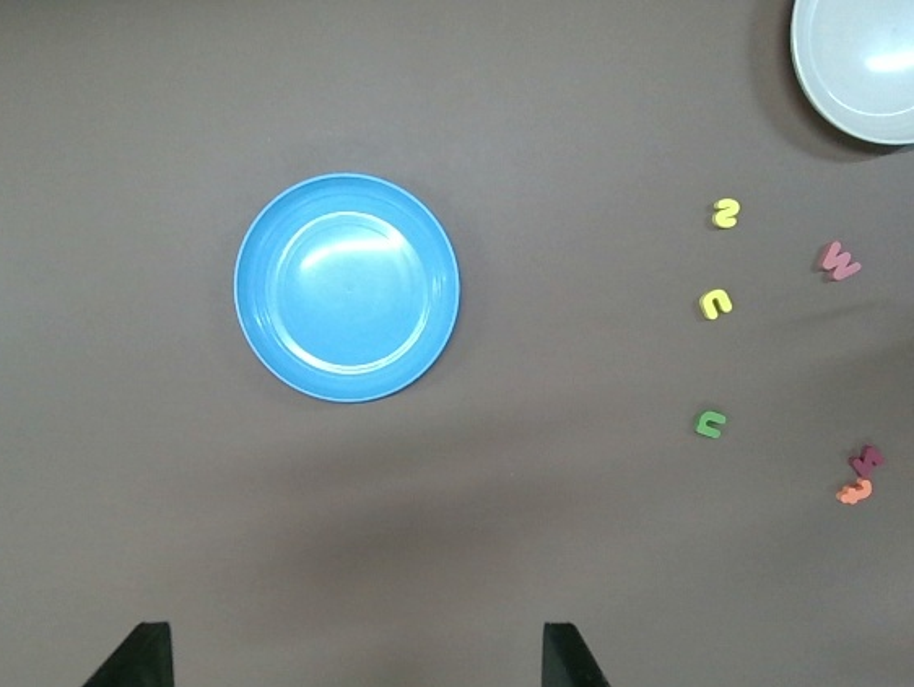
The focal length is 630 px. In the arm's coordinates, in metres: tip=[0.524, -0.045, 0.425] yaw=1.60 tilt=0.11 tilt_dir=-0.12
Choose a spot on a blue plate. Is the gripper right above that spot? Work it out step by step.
Blue plate: pixel (345, 269)
Going straight down, the gripper lands at: (394, 378)
Offset right in the picture ≈ -0.042 m
Offset up in the picture ≈ 0.097 m
Picture right, in the arm's axes = (cos(yaw), sin(yaw)) = (cos(1.60), sin(1.60)) = (-0.029, 1.000)
Picture up, in the arm's axes = (-sin(yaw), cos(yaw)) = (-1.000, -0.029)
Move = offset right · picture right + offset up · picture up = -0.042 · (-0.029, 1.000) + 0.097 · (-1.000, -0.029) = (-0.096, -0.045) m
Goal = tip + move = (0.524, -0.045) + (-0.096, -0.045) = (0.428, -0.090) m
Length of the move = √((-0.096)² + (-0.045)²) = 0.106 m
Lined up (within 0.02 m)? 0.106 ≥ 0.02, so no
